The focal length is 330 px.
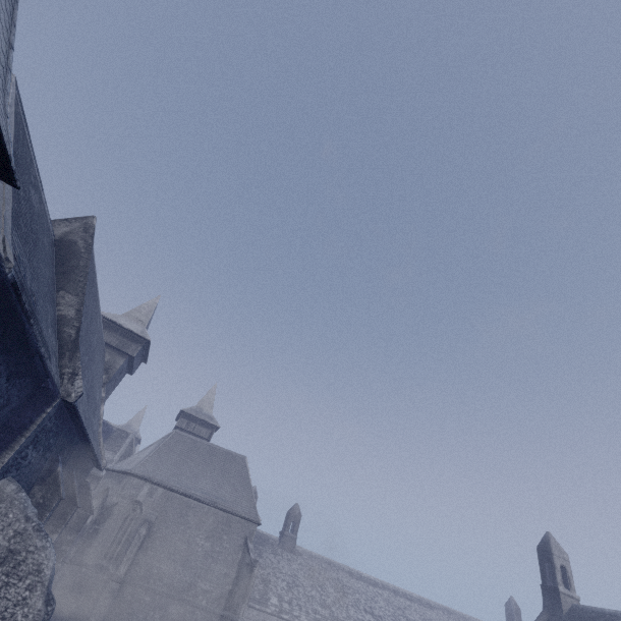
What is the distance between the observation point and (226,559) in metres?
21.9

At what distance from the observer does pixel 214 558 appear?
21.7 m

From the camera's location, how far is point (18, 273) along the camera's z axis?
20.4ft

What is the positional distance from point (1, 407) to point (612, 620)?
32.1m

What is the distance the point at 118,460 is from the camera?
28.5 m

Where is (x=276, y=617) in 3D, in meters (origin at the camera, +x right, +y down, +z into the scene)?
(-3.19, 28.55, 30.03)

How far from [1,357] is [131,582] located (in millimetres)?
20574

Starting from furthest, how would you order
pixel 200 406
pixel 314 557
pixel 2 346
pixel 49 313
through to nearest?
pixel 314 557 > pixel 200 406 > pixel 49 313 > pixel 2 346

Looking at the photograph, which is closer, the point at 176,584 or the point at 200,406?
the point at 176,584

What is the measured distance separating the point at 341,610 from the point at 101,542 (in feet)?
89.0

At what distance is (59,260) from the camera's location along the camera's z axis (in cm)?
1211

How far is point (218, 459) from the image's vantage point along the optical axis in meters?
27.5

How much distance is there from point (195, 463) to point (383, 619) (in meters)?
29.5

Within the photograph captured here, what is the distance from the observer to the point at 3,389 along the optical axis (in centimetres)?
797

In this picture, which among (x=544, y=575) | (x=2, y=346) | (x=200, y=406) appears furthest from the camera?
(x=200, y=406)

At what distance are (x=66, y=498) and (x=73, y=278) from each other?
34.8 feet

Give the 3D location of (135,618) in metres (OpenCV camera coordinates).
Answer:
(-10.33, 18.22, 19.01)

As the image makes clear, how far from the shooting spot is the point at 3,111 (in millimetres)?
4260

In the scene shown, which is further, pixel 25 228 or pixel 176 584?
pixel 176 584

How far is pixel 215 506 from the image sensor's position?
23314mm

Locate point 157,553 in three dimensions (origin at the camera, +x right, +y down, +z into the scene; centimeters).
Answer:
(-1004, 1592, 2111)

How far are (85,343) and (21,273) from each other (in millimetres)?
8094

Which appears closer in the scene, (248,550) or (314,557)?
(248,550)
